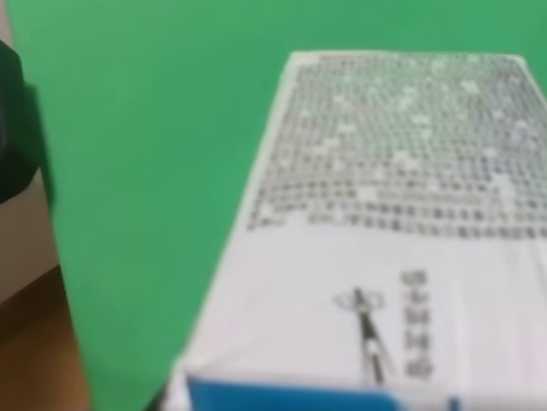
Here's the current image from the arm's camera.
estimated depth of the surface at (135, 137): 19.9 inches
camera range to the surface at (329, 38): 19.1 inches
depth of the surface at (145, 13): 21.3 inches
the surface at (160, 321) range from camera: 17.8 inches
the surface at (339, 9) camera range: 19.3 inches
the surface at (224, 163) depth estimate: 18.8 inches
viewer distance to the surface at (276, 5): 20.0 inches
